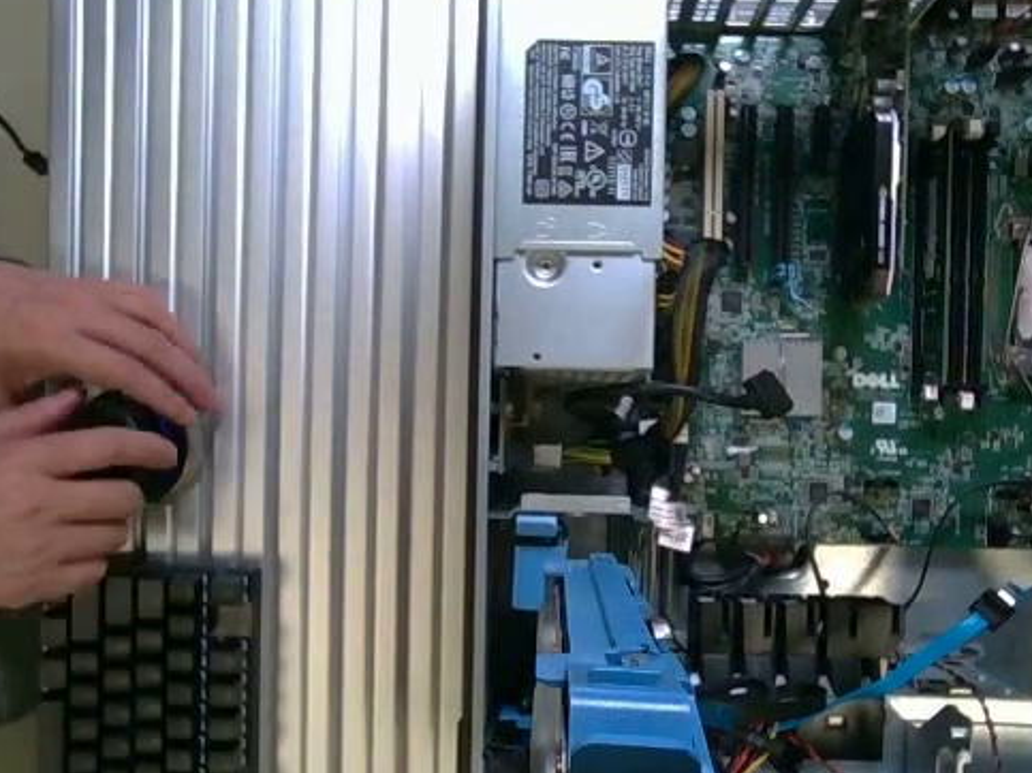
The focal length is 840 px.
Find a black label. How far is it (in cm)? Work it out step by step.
Position in the image: (590, 90)
Edge pixels: (588, 204), (591, 44)
Apparent size = √((591 − 588)² + (204 − 44)²) = 160 px
Actual size ≈ 6.3 cm
Depth = focal length × actual size ÷ apparent size = 840 × 6.3 ÷ 160 = 33.1 cm
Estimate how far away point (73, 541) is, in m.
0.428
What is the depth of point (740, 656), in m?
0.404
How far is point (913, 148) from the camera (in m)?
0.467
